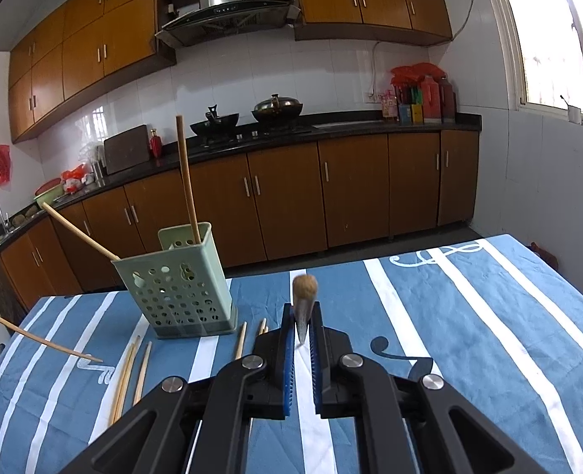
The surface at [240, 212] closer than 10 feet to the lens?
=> yes
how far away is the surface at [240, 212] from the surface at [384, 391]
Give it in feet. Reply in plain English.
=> The segment joining the surface at [384, 391] and the surface at [240, 212] has a length of 4.8 feet.
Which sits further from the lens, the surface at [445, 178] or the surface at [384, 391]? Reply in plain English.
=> When the surface at [384, 391] and the surface at [445, 178] are compared by camera distance, the farther is the surface at [445, 178].
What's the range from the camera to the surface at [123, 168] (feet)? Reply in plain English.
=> The surface at [123, 168] has a depth from the camera of 5.6 feet.
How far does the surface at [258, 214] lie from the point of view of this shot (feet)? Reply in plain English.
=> Along the camera's viewing axis, the surface at [258, 214] is 4.9 feet out.
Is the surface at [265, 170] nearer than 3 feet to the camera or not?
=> no
